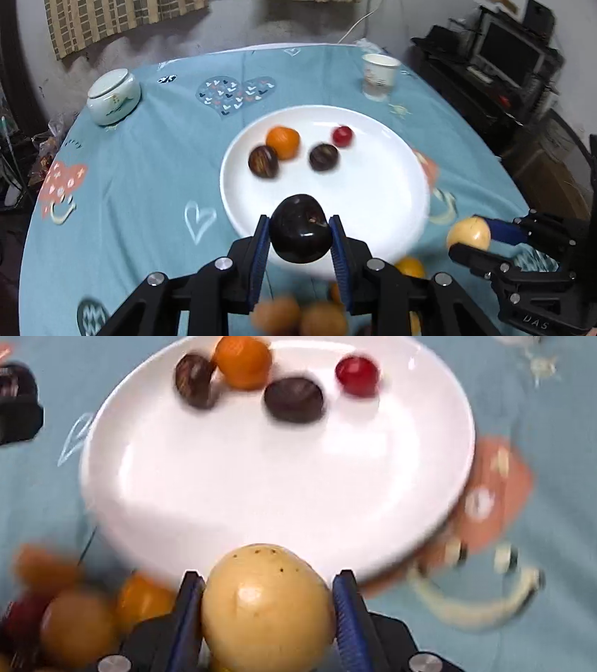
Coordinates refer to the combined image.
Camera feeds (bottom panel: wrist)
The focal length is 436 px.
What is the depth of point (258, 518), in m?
0.258
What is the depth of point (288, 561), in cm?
10.7
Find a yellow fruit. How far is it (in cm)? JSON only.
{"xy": [268, 623], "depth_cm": 9.9}
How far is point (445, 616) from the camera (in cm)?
19.6
